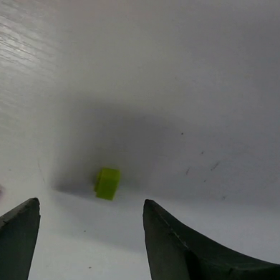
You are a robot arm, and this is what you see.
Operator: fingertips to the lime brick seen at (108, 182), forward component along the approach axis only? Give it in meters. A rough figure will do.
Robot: 0.01
